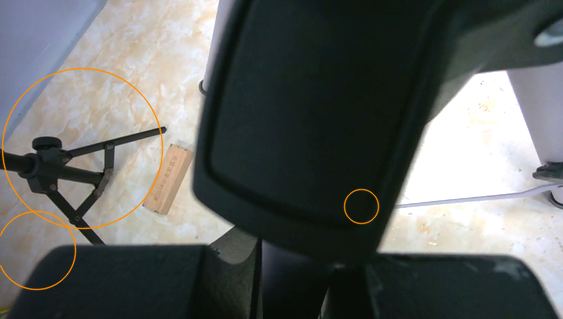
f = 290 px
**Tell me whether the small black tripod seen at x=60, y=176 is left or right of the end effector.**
Left.

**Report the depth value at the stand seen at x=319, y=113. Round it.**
4 cm.

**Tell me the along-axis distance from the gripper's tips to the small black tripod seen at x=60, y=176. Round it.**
8 cm.

